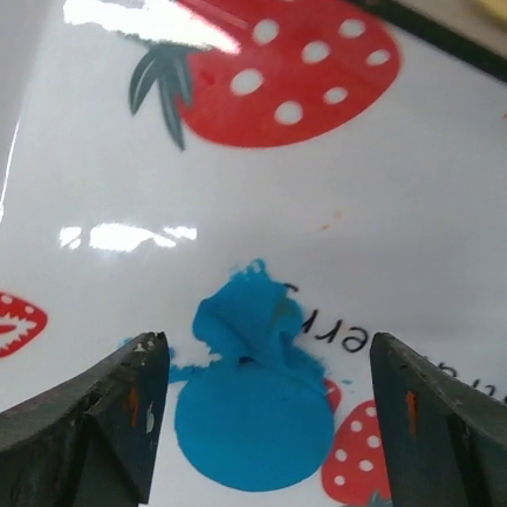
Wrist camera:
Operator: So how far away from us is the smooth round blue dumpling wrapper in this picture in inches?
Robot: 7.9 in
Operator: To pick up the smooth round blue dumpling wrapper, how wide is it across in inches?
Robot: 2.5 in
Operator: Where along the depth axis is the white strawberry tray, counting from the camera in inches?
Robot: 6.8 in
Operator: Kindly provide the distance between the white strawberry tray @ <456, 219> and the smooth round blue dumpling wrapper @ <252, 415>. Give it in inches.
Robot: 4.2 in
